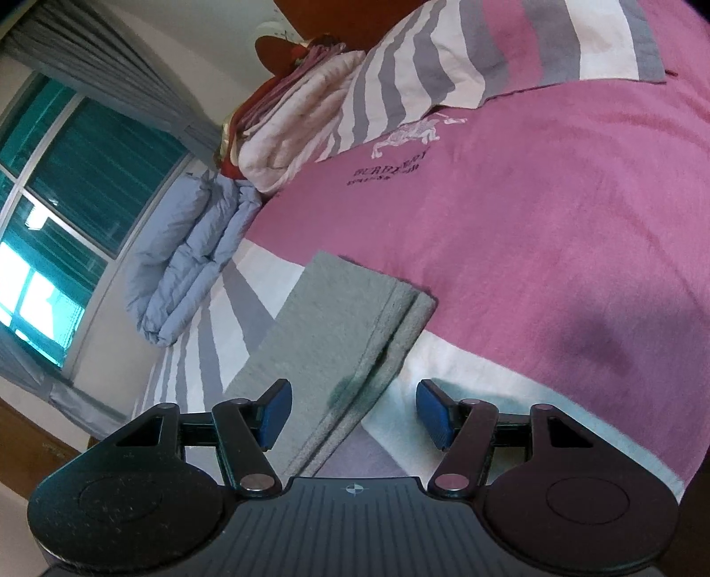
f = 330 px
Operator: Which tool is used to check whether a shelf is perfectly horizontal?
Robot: A spirit level
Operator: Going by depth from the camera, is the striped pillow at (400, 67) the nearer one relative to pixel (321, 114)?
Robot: yes
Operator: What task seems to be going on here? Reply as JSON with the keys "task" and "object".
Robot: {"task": "folding or picking up", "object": "grey cloth item"}
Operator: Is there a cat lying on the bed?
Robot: No, there isn't.
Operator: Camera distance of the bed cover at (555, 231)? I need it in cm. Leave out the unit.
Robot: 16.1
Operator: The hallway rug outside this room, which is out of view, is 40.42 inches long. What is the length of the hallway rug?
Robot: The hallway rug is 40.42 inches long.
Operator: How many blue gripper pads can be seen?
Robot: There are two blue gripper pads.
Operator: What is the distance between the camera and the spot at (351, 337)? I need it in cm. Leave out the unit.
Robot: 22.8
